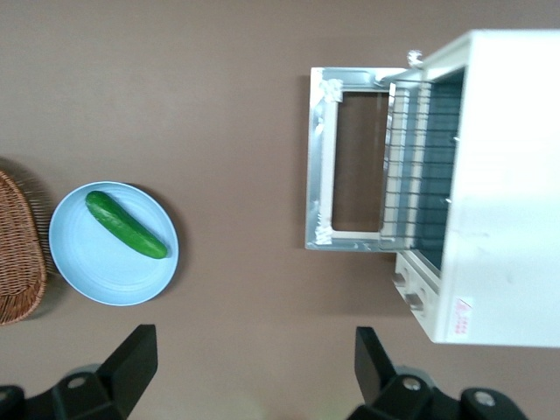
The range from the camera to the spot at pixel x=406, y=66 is 54.0cm.
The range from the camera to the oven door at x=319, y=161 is 53.7cm.
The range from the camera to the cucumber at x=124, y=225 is 55.5cm.
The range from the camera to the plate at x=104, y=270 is 60.8cm.
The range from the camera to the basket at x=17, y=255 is 59.2cm.
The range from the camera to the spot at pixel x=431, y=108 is 48.3cm.
